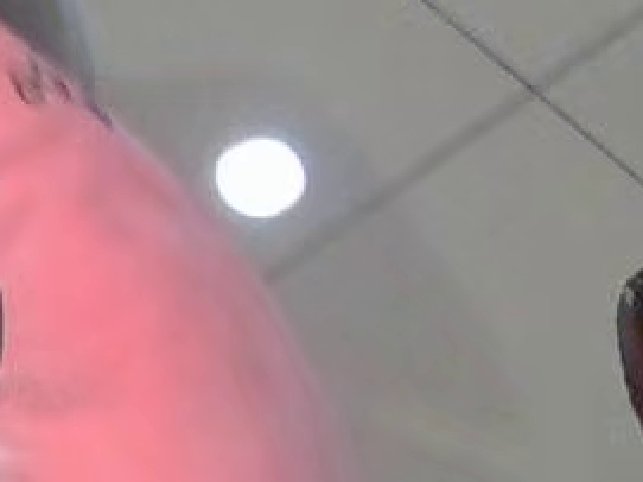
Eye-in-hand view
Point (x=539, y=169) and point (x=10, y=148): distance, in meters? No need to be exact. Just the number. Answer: 0.51
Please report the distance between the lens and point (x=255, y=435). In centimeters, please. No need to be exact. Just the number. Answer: 27
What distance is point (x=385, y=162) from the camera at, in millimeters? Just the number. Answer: 713
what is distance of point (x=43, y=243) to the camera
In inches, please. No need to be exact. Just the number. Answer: 10
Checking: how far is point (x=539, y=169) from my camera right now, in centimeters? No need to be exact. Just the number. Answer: 72
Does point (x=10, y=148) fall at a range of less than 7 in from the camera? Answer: no
